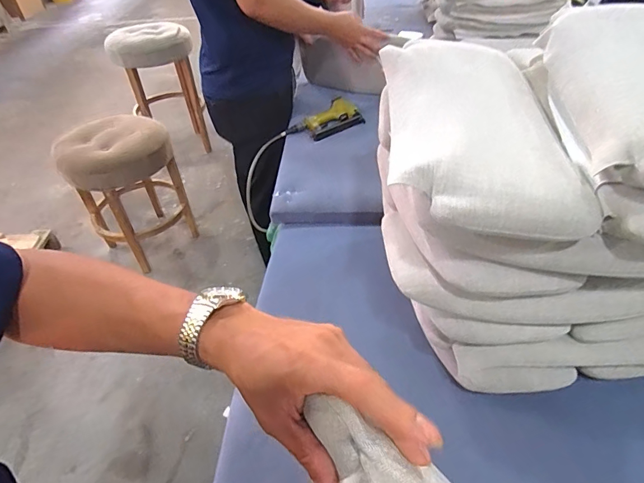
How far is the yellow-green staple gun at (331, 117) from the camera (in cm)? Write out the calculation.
Edge pixels: (286, 134), (356, 106)
Real span ≈ 22.9 cm
Span in pixels = sqrt((356 - 286)^2 + (134 - 106)^2) = 75 px
Focal length ≈ 400 px
Depth = focal length * real span / span in pixels = 400 * 22.9 / 75 = 122.1 cm
